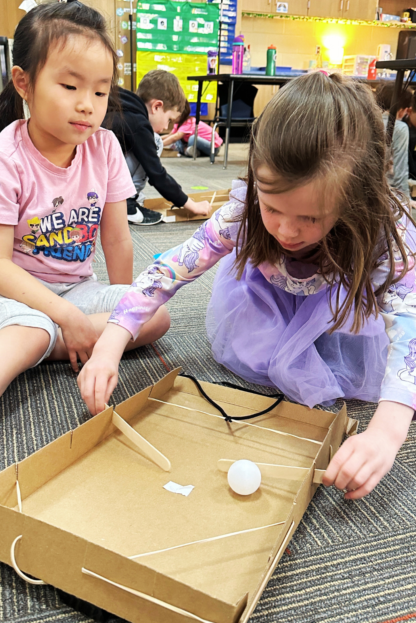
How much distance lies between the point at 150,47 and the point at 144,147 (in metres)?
2.85

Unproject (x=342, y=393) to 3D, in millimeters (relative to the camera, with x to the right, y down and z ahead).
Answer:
(206, 126, 840)

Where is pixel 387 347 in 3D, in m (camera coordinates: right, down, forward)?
(0.29, 0.06, 0.88)

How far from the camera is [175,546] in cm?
51

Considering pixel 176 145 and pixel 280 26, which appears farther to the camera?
pixel 280 26

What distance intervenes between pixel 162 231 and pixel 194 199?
26cm

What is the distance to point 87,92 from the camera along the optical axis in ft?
2.67

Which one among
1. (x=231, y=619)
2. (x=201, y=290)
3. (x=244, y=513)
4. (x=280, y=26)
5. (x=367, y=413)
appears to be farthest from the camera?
(x=280, y=26)

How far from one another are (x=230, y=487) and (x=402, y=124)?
92.8 inches

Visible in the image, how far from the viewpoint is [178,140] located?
398 centimetres

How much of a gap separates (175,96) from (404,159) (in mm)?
1087

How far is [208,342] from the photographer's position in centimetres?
106

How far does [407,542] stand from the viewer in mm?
590

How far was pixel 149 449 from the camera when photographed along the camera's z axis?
0.63 metres

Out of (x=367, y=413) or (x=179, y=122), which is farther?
(x=179, y=122)

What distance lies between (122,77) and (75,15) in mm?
3924

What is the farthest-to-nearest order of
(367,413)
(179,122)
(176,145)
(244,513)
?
1. (176,145)
2. (179,122)
3. (367,413)
4. (244,513)

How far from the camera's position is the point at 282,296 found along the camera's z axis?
3.00ft

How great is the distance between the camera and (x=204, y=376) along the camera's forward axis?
3.01 ft

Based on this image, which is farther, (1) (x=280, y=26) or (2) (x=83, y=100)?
(1) (x=280, y=26)

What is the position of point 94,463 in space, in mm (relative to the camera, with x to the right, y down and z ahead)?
(-128, 172, 611)

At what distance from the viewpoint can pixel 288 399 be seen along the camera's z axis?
86 centimetres

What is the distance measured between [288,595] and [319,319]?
1.40 ft
